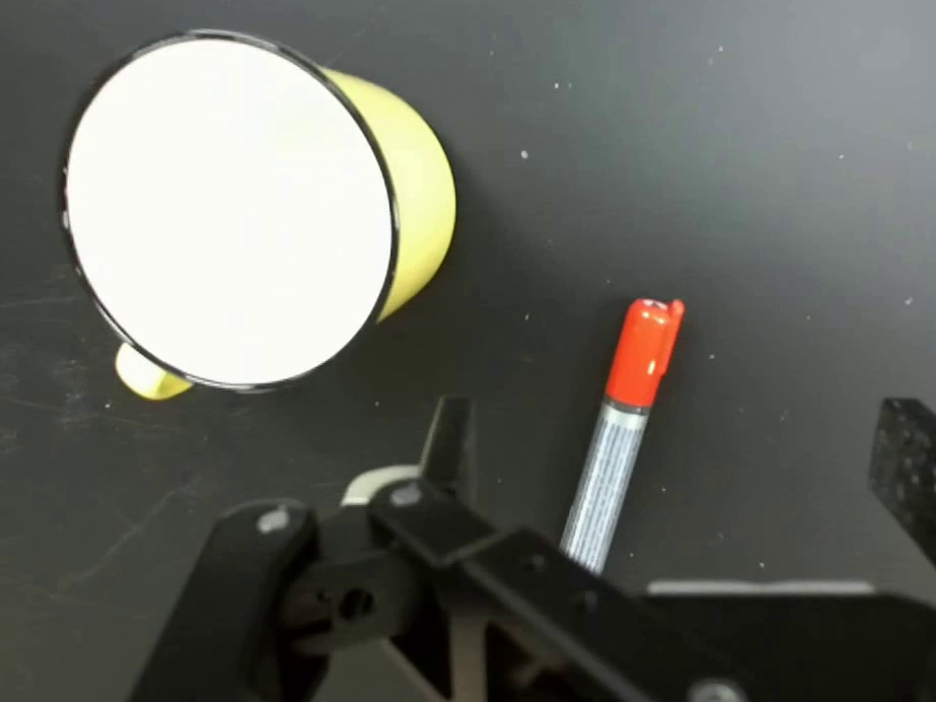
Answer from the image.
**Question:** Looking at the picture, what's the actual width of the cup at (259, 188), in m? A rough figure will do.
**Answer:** Approx. 0.11 m.

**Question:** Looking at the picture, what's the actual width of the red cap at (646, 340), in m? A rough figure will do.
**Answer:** Approx. 0.02 m.

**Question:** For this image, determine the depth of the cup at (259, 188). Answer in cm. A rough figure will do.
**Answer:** Approx. 19 cm.

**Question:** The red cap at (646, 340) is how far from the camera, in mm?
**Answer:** Approx. 261 mm.

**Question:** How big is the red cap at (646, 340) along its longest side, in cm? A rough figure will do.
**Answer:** Approx. 4 cm.

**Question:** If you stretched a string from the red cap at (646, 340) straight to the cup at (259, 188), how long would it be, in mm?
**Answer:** Approx. 135 mm.

